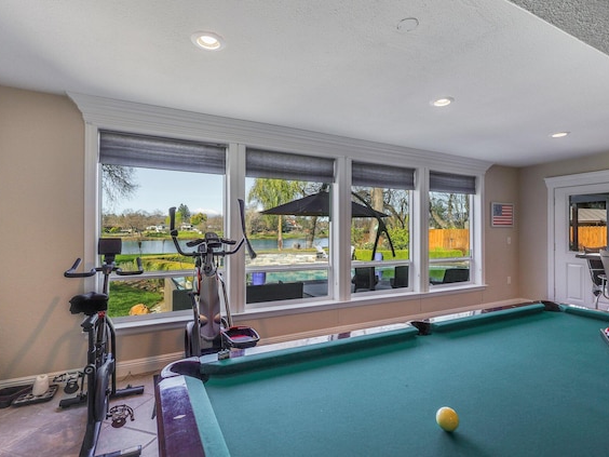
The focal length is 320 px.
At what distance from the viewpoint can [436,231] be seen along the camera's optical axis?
15.5 ft

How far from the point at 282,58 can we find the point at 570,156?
15.5 feet

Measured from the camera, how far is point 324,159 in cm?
382

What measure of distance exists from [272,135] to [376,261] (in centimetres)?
205

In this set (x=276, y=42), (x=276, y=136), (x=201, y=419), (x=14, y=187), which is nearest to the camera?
(x=201, y=419)

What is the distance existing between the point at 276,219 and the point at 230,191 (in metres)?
0.63

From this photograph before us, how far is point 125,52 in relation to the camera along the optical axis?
2.03 m

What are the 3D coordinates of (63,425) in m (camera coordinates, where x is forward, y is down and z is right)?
(2.11, 1.26, -1.55)

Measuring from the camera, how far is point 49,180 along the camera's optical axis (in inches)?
104

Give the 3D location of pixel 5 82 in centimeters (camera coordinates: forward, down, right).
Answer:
(247, -109, -223)

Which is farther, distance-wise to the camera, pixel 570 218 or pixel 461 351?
pixel 570 218

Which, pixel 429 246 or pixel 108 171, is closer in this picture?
pixel 108 171

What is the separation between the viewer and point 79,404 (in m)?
2.35

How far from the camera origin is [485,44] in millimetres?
1878

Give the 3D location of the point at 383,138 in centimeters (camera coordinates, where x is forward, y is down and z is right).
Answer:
(385, -107, 95)

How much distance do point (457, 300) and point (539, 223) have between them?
2000 millimetres

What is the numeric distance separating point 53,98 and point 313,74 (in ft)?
7.01

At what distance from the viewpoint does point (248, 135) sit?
3.32 m

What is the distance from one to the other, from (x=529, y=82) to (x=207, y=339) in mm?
3095

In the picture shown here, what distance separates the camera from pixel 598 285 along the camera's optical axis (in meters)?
3.76

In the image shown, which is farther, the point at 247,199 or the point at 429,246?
the point at 429,246

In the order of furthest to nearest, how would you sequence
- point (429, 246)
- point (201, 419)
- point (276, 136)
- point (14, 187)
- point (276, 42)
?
point (429, 246)
point (276, 136)
point (14, 187)
point (276, 42)
point (201, 419)

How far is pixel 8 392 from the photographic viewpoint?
2.42 meters
